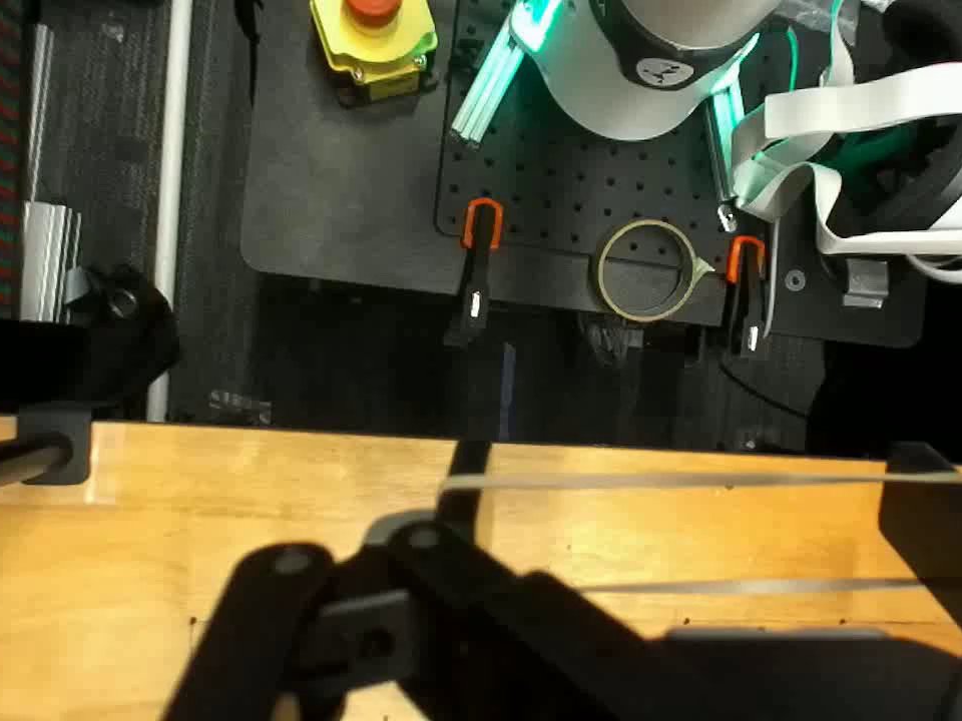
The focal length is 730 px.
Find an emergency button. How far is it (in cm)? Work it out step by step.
Location: (375, 49)
Endpoints: (325, 55), (435, 33)
Size in pixels = sqrt((435 - 325)**2 + (55 - 33)**2) = 112 px
True size ~ 8.2 cm
Distance from the camera = focal length * true size / size in pixels = 730 * 8.2 / 112 = 53.4 cm
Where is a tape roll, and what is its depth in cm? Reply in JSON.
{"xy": [646, 311], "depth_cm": 62.9}
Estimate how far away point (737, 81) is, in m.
0.64
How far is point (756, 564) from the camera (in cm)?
63.2
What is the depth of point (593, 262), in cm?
62.1
